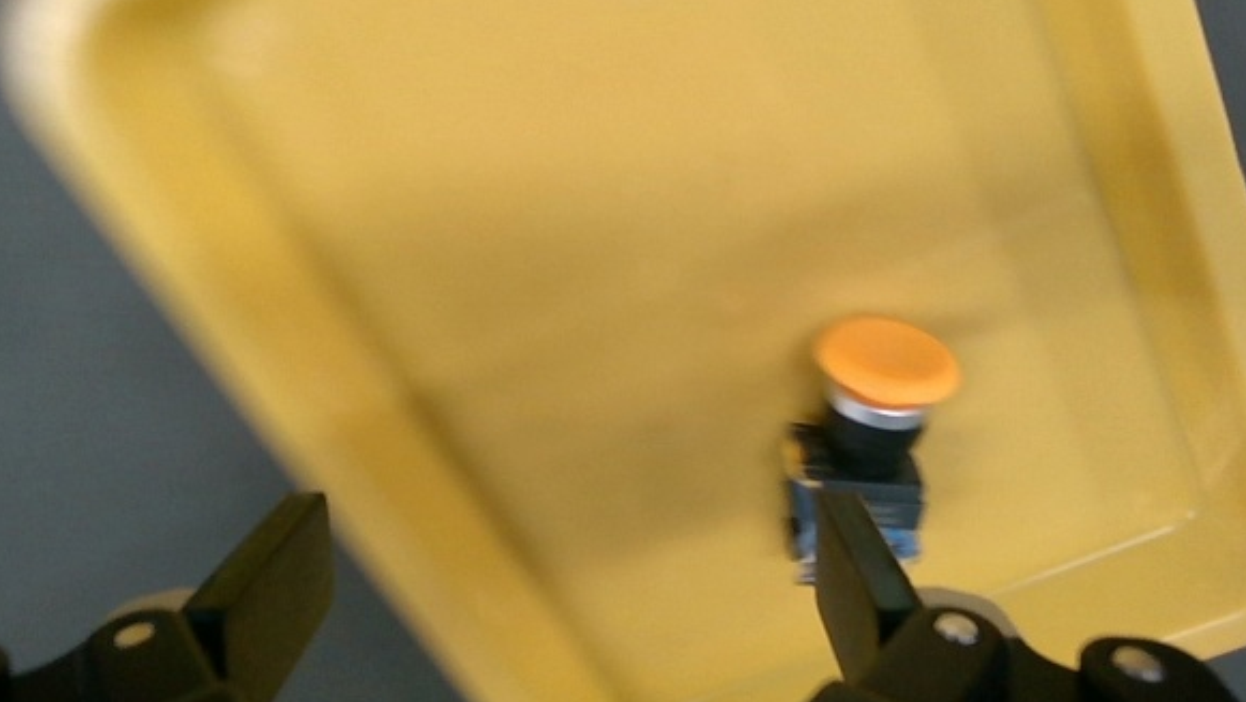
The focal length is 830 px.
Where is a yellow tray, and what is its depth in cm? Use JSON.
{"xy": [627, 140], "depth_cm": 23.3}
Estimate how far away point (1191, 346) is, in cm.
23.9
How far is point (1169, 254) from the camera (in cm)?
22.8
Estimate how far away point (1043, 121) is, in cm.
22.8
